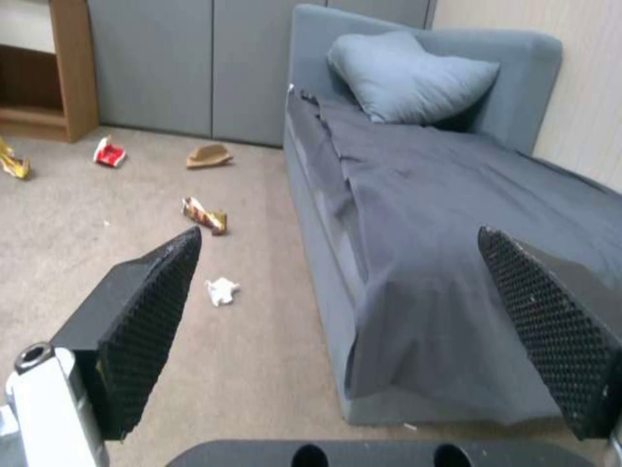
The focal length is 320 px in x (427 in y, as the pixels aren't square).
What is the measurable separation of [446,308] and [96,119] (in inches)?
71.40

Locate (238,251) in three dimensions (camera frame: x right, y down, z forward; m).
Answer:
(-0.216, 0.040, 0.944)

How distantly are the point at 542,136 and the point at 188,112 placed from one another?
5.241 ft

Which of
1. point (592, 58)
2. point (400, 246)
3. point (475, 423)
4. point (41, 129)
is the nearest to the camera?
point (400, 246)

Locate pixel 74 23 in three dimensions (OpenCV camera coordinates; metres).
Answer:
(-1.018, -0.681, 1.352)

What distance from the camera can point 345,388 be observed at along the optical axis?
461 mm

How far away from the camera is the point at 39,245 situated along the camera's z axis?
0.813 meters

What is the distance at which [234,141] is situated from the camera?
1.793 m

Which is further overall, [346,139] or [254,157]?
[254,157]

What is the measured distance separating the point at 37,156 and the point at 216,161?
678mm

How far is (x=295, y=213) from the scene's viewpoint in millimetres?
1204

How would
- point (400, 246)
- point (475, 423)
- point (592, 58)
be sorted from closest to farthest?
point (400, 246), point (475, 423), point (592, 58)

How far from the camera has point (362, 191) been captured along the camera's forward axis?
48.9 cm

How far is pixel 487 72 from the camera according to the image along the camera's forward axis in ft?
3.439

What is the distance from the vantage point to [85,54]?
145.0cm

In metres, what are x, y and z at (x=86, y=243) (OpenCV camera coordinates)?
(-0.610, 0.020, 0.853)

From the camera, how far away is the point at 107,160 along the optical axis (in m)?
1.261

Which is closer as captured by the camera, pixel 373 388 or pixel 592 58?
pixel 373 388

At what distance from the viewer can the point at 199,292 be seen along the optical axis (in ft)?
2.525

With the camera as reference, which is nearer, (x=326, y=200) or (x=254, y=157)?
(x=326, y=200)

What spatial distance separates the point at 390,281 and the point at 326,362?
32.1cm

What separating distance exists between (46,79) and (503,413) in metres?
2.032

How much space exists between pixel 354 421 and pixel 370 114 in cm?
72.2
